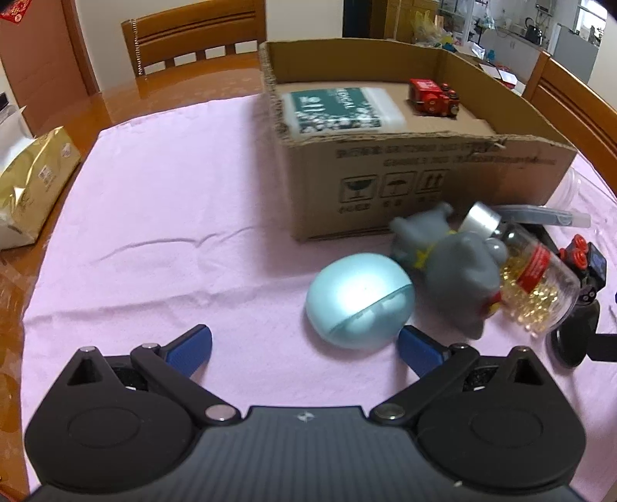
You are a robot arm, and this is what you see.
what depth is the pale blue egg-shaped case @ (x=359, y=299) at approx. 130 millimetres
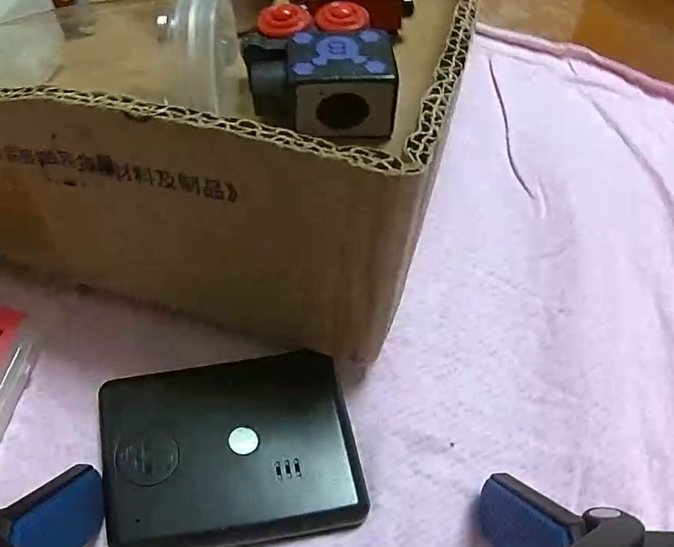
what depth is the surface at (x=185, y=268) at approx. 144 millimetres
